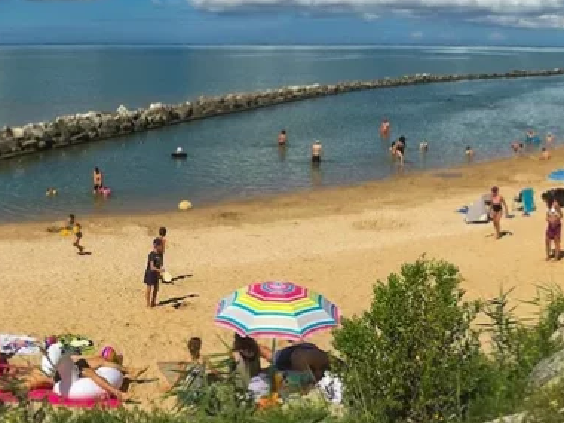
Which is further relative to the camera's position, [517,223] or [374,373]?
[517,223]

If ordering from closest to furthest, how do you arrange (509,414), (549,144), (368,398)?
(509,414) < (368,398) < (549,144)

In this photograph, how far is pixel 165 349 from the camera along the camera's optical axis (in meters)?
12.7

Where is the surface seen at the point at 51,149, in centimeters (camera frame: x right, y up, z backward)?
(-1114, 317, -3944)

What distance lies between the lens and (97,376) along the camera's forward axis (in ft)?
33.1

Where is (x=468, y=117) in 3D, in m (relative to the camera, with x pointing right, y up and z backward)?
(13.07, 6.53, -51.96)

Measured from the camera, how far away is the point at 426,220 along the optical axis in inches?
851

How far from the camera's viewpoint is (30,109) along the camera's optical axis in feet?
190

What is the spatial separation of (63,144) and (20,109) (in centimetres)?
2011

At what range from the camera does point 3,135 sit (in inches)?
1523

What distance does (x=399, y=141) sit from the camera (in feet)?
106

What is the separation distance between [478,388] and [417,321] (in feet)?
2.54

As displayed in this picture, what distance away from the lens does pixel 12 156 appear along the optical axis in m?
37.3

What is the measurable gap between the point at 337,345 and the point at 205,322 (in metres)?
6.62

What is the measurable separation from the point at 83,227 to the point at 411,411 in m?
18.1

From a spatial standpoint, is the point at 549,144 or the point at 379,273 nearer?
the point at 379,273

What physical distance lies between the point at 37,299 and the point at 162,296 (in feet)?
7.62

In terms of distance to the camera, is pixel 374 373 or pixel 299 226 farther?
pixel 299 226

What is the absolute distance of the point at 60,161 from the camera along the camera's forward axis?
36.2 m

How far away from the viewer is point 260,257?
59.7 ft

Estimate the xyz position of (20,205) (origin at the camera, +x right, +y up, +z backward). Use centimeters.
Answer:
(-867, 28, -2733)

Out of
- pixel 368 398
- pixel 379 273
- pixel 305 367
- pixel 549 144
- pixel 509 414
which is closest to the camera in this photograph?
pixel 509 414

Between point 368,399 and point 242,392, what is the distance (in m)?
1.08
